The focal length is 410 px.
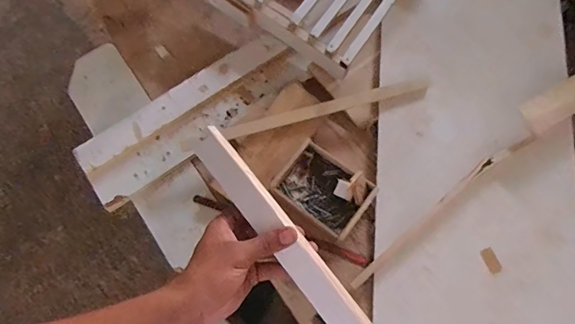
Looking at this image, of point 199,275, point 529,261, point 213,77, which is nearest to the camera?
point 199,275

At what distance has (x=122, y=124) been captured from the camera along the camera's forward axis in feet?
2.331

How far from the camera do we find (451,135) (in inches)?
27.05

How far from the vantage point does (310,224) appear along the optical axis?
0.661 meters

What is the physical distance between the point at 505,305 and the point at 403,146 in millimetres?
284

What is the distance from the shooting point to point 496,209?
2.130 feet

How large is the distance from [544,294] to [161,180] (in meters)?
0.625

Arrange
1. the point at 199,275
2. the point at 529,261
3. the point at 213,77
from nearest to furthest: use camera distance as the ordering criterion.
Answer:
1. the point at 199,275
2. the point at 529,261
3. the point at 213,77

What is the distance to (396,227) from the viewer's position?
64.7 cm

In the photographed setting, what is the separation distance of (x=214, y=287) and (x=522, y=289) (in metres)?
0.486

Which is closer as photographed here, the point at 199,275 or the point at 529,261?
the point at 199,275

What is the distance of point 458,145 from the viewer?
2.230ft

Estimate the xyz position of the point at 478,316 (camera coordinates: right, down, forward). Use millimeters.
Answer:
(286, 231, 616)

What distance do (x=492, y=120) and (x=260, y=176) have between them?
393 millimetres

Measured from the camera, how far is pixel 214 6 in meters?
0.762

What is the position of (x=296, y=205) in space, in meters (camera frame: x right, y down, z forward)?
(0.015, 0.070, 0.671)

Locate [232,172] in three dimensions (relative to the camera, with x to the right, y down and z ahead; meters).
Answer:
(-0.095, 0.018, 0.707)

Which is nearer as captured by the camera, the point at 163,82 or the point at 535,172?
the point at 535,172

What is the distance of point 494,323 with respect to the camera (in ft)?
2.002

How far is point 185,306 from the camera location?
0.383 metres

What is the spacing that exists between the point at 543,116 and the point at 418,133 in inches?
7.60

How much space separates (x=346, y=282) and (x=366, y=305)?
0.149 feet
